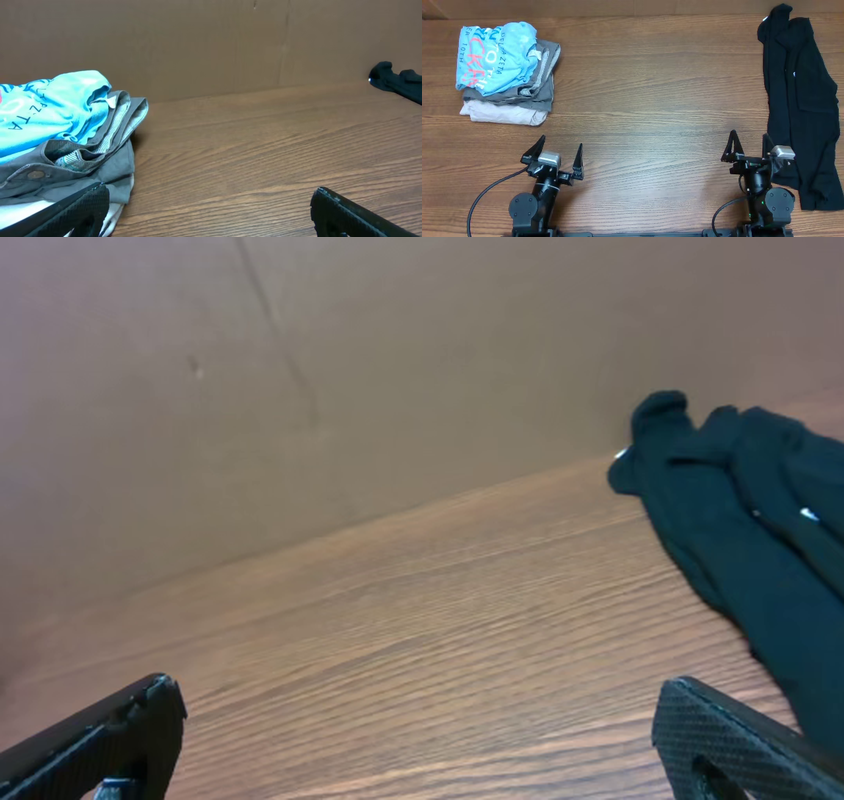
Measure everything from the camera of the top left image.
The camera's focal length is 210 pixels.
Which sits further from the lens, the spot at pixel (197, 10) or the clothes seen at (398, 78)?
the clothes seen at (398, 78)

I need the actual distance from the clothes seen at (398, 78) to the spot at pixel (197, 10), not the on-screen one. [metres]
0.632 m

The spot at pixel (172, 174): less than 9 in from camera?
no

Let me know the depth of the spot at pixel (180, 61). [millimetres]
563 mm

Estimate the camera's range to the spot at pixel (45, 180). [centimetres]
24.5 cm

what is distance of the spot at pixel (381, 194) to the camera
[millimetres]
305 mm

